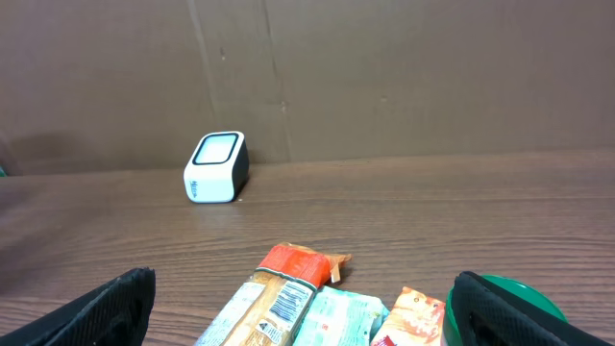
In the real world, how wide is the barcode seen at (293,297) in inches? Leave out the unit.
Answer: 1.0
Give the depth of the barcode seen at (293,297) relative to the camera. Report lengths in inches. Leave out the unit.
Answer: 11.3
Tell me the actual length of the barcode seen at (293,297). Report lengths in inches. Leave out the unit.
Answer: 1.5
